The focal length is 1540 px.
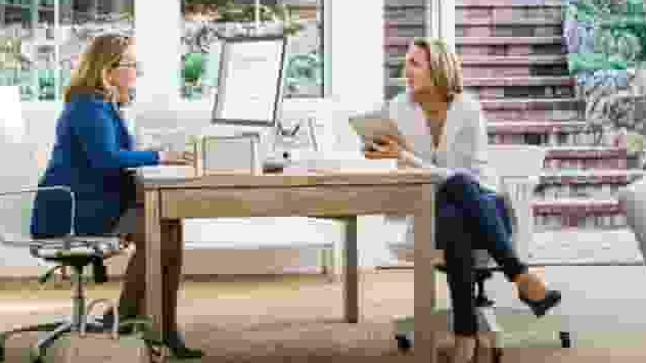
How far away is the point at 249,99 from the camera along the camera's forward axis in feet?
16.8

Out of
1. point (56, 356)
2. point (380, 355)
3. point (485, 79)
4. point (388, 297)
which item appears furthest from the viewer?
point (485, 79)

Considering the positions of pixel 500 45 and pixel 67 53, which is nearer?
pixel 67 53

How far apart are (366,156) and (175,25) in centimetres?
245

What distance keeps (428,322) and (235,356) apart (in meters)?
0.92

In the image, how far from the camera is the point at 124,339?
434 centimetres

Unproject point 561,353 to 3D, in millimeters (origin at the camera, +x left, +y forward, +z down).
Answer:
(-826, 5374, 595)

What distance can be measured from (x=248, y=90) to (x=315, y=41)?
2.54 m

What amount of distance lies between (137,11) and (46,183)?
2.34 metres

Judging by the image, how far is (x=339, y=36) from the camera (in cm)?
754

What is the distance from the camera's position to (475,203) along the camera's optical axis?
508 centimetres

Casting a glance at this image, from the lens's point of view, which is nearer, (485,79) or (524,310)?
(524,310)

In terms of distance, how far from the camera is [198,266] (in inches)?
293

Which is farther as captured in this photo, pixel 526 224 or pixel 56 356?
pixel 526 224

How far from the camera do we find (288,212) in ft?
15.0

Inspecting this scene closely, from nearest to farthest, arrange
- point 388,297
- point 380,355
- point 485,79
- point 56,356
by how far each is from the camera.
point 56,356, point 380,355, point 388,297, point 485,79

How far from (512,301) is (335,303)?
0.83 metres

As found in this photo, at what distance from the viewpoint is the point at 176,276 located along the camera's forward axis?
5279 millimetres

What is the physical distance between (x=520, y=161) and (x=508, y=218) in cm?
56

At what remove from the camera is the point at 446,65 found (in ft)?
17.9

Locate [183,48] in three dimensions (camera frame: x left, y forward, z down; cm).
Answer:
(68, 751, -65)

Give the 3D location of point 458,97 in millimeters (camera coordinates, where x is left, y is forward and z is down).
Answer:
(-477, 5465, -295)

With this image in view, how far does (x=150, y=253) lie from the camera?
4526mm
